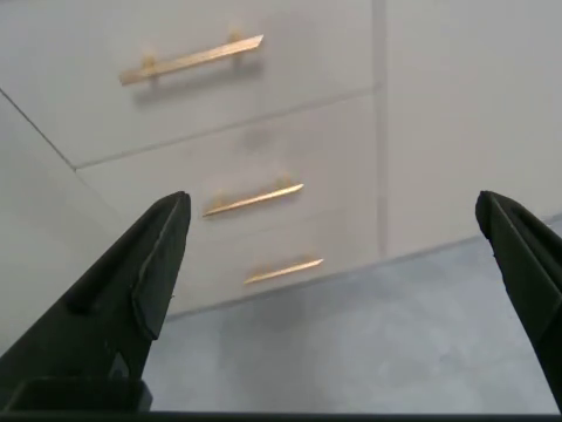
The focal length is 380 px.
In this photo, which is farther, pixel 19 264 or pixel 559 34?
pixel 19 264

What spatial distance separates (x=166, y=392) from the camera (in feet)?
2.936

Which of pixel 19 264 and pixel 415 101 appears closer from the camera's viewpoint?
pixel 415 101

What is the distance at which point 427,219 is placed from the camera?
2.546 ft

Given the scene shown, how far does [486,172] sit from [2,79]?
730 millimetres

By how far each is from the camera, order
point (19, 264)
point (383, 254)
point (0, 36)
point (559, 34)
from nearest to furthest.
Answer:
point (0, 36), point (559, 34), point (19, 264), point (383, 254)

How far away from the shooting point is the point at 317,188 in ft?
2.068

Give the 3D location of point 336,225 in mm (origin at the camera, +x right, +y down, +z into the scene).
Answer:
(108, 28, 728)

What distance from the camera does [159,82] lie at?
0.444m

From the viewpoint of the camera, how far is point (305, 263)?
2.661 feet

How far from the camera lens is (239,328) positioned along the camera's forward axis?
93.9 centimetres

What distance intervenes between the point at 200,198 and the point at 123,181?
0.366ft

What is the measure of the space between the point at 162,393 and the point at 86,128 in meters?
0.664

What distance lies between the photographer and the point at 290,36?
1.410ft

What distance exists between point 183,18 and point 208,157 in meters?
0.190

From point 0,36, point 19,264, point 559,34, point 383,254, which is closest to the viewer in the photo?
point 0,36

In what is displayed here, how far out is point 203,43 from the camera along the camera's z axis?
420 millimetres

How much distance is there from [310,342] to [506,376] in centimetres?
42.1

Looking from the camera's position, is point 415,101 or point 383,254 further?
point 383,254

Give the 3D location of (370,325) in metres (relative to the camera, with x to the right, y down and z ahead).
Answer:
(0.206, 0.262, 0.865)

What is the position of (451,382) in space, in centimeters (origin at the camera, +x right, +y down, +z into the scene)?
(36.1, 36.4, 78.3)

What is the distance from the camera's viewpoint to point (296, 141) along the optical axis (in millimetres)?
545

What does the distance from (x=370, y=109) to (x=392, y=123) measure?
49 mm
